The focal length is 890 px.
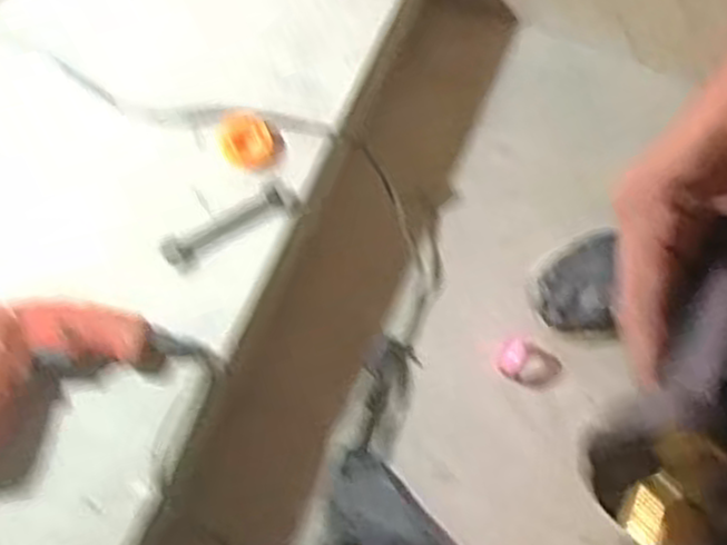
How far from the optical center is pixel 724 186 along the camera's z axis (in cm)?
31.9

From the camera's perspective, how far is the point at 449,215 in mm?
1031

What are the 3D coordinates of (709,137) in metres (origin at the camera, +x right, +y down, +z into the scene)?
(0.122, -0.048, 0.316)

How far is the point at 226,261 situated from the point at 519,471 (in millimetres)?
370

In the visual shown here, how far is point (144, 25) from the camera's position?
892 millimetres

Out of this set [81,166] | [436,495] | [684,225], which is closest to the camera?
[684,225]

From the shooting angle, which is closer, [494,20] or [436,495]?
[436,495]

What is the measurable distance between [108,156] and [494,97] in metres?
0.461

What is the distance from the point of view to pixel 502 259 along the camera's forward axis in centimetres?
101.5

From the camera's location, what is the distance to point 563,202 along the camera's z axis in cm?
103.1

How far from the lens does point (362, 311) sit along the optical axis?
44.59 inches

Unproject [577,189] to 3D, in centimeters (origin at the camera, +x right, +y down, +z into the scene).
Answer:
(24.8, -9.6, 103.6)

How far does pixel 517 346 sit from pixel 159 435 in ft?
1.262

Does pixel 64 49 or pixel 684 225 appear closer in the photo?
pixel 684 225

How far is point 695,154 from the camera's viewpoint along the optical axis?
31.8 centimetres

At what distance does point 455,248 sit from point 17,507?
0.532 m

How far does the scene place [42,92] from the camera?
3.207 ft

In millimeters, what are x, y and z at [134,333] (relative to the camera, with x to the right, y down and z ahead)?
(-218, 58, 842)

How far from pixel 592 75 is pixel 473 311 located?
335 millimetres

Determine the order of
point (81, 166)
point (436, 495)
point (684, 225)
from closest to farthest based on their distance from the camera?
point (684, 225) < point (436, 495) < point (81, 166)

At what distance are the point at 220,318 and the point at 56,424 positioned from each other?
0.598ft

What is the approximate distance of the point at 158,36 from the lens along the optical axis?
0.901 meters
